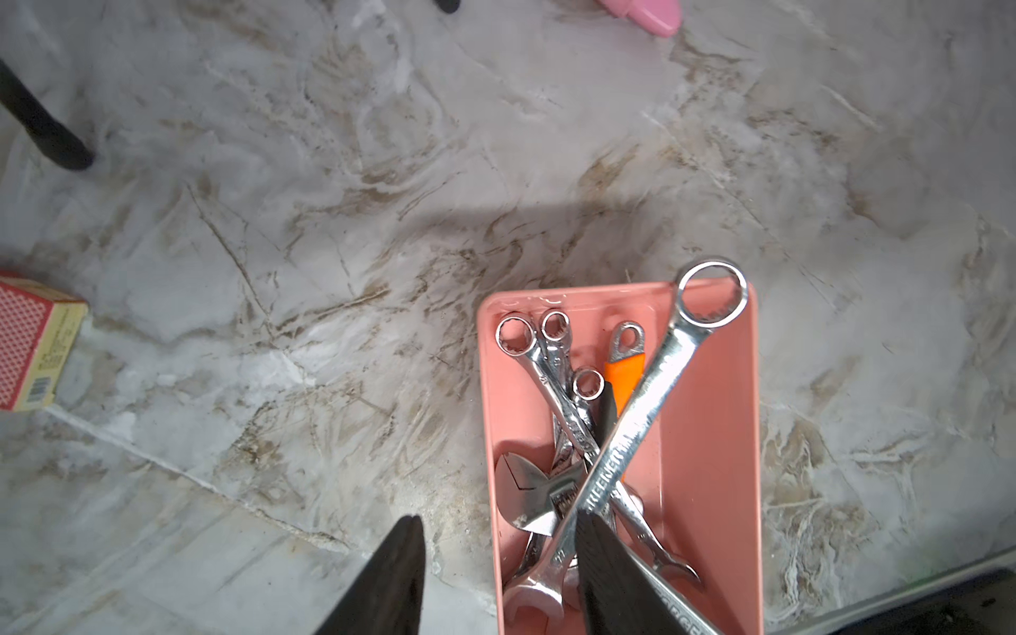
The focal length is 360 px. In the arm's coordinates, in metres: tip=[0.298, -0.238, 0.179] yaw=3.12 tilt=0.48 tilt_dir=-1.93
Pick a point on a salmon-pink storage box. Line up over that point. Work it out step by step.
Salmon-pink storage box: pixel (693, 472)
Where the gripper would land: (463, 399)
Error right in the image ≈ 0.156 m
Error up in the image ≈ -0.047 m
Image right, in the arm's axes = (cos(yaw), sin(yaw)) = (cos(3.12), sin(3.12)) = (-1.000, 0.022)
Image up, in the arm's axes = (-sin(yaw), cos(yaw)) = (-0.022, -1.000)
Move = error right × image right + error up × image up = 0.156 × (-1.000, 0.022) + (-0.047) × (-0.022, -1.000) = (-0.155, 0.050) m
Goal = tip + move = (0.298, -0.238) + (-0.155, 0.050) = (0.143, -0.188) m
Distance to move = √((-0.155)² + 0.050²) = 0.163 m
Already lined up (within 0.02 m)? 0.163 ≥ 0.02, so no
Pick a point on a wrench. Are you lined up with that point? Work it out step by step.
Wrench: pixel (534, 589)
Where the gripper would land: (463, 399)
Error right in the image ≈ 0.043 m
Error up in the image ≈ -0.115 m
Image right, in the arm's axes = (cos(yaw), sin(yaw)) = (cos(3.12), sin(3.12)) = (-1.000, 0.022)
Image up, in the arm's axes = (-sin(yaw), cos(yaw)) = (-0.022, -1.000)
Move = error right × image right + error up × image up = 0.043 × (-1.000, 0.022) + (-0.115) × (-0.022, -1.000) = (-0.040, 0.116) m
Goal = tip + move = (0.298, -0.238) + (-0.040, 0.116) = (0.258, -0.122) m
Distance to move = √((-0.040)² + 0.116²) = 0.123 m
Lined up (within 0.02 m)? 0.123 ≥ 0.02, so no
